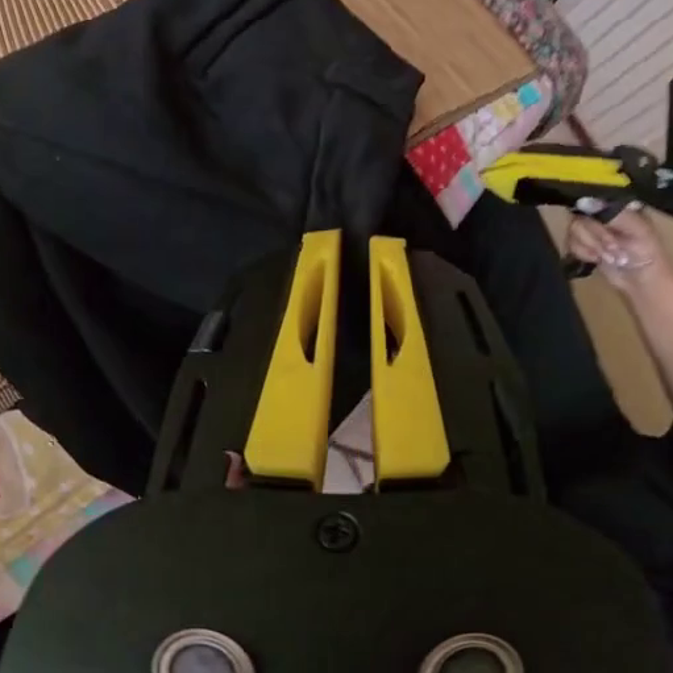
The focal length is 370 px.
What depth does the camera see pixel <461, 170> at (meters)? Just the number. 0.424
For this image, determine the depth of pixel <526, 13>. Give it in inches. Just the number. 22.2
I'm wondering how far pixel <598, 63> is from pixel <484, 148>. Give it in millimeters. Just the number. 2521
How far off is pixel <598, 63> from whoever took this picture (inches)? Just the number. 65.6
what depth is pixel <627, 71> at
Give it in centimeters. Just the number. 157.5
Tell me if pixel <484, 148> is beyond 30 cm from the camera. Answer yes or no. yes
